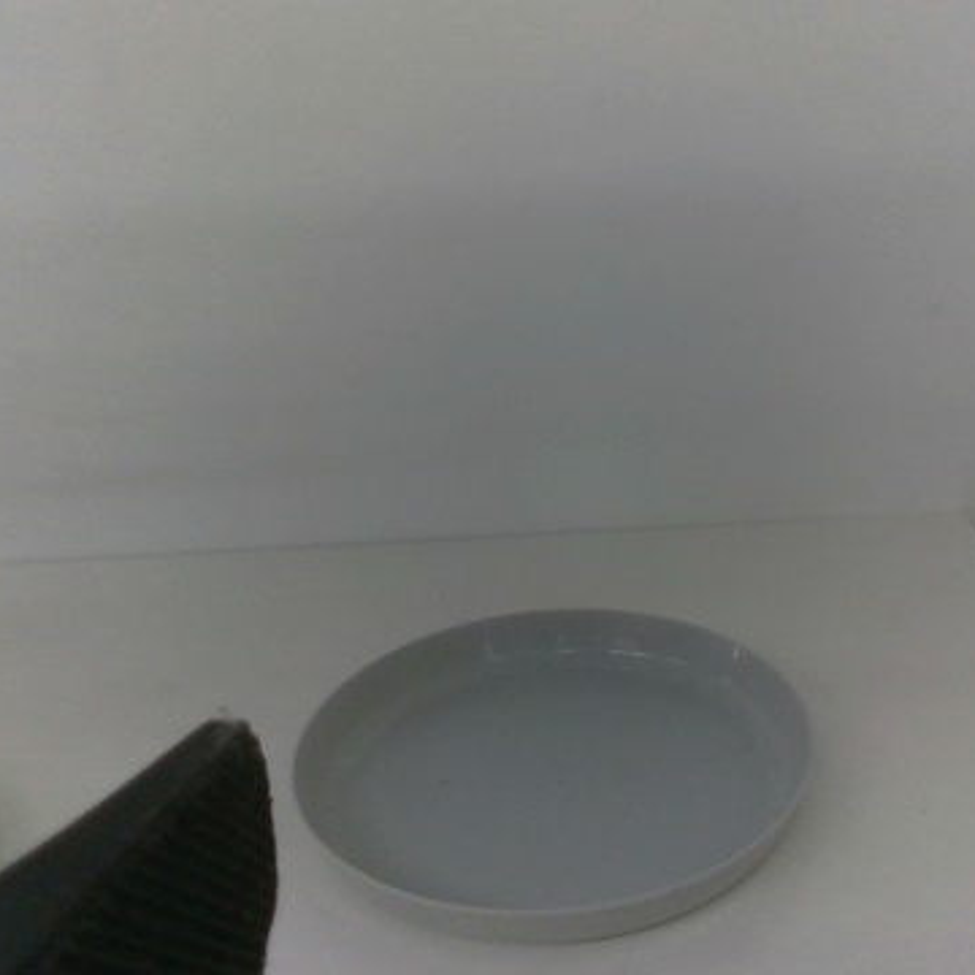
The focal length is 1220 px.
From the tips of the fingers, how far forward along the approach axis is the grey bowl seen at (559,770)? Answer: about 291 millimetres
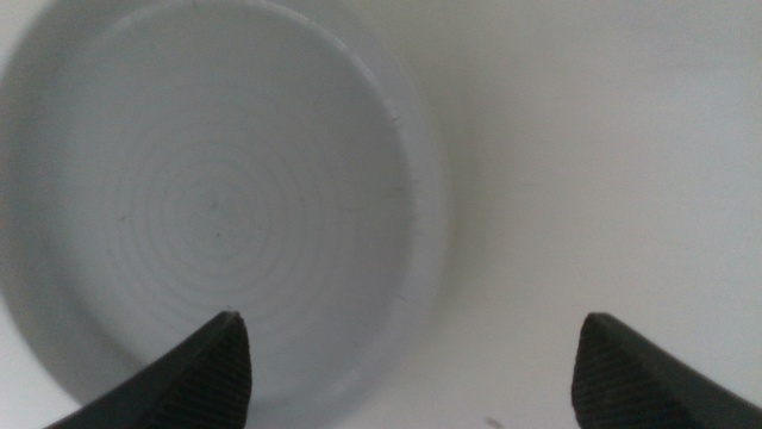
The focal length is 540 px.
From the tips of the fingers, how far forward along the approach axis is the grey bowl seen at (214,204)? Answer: about 112 millimetres
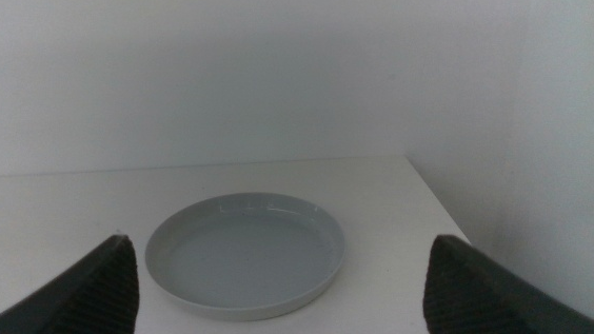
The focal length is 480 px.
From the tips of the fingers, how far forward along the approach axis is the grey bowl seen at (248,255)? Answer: about 289 millimetres
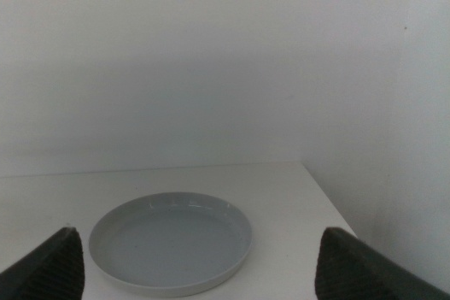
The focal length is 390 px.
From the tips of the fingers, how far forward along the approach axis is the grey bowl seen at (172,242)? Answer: about 292 millimetres
